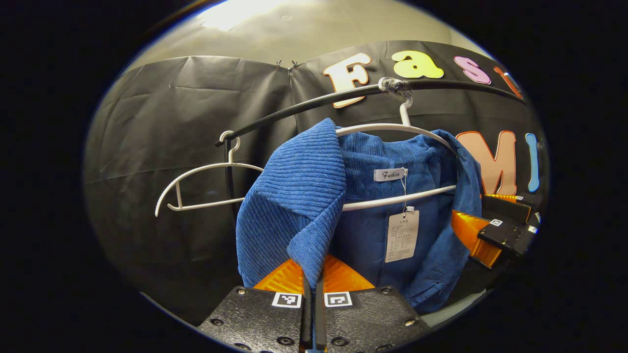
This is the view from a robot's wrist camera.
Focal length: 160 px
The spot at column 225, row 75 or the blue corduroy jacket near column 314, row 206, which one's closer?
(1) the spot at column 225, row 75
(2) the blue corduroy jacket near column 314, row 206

2

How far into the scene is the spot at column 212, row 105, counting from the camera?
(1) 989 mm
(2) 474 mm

2

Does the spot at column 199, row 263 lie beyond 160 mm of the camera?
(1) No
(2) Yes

2

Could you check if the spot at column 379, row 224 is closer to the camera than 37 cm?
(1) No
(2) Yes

2

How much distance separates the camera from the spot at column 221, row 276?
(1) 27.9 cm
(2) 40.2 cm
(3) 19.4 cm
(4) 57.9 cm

2

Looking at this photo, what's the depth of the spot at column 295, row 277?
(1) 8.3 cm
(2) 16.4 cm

1

